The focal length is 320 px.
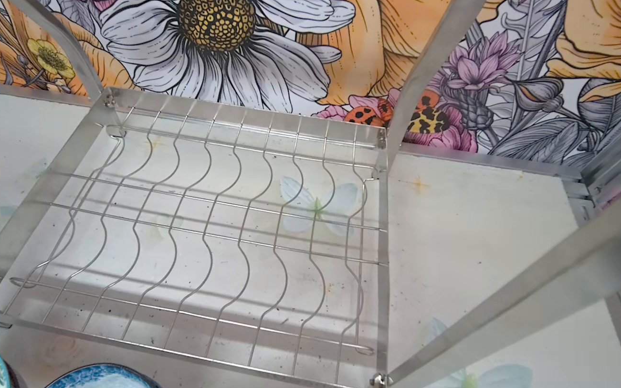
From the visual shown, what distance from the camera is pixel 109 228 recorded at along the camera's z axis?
0.369m

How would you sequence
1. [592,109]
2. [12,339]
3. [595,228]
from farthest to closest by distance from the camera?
[592,109], [12,339], [595,228]

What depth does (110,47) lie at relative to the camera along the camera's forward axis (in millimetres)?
464

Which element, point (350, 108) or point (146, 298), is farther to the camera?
point (350, 108)

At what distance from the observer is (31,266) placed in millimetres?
334

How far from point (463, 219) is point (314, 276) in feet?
0.692

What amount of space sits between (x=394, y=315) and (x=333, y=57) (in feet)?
1.016

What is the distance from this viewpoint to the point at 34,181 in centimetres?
40.3

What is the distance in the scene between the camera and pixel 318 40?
0.426m

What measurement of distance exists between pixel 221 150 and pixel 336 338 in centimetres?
27.7

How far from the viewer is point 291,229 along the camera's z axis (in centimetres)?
38.8

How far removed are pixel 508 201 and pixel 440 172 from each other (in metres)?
0.092

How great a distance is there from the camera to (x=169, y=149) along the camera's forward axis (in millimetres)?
445

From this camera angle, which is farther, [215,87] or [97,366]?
[215,87]

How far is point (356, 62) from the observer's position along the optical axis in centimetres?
44.2

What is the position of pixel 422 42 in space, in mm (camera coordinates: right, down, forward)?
(134, -169, 416)

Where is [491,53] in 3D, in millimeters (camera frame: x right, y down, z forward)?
(215, -155, 417)

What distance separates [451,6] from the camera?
248mm

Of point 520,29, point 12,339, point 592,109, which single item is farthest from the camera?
point 592,109

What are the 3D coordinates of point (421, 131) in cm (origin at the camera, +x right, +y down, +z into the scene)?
(16.7, -8.5, 51.1)

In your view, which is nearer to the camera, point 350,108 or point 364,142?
point 364,142

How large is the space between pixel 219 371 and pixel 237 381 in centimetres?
2.0

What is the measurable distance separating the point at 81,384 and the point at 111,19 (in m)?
0.422
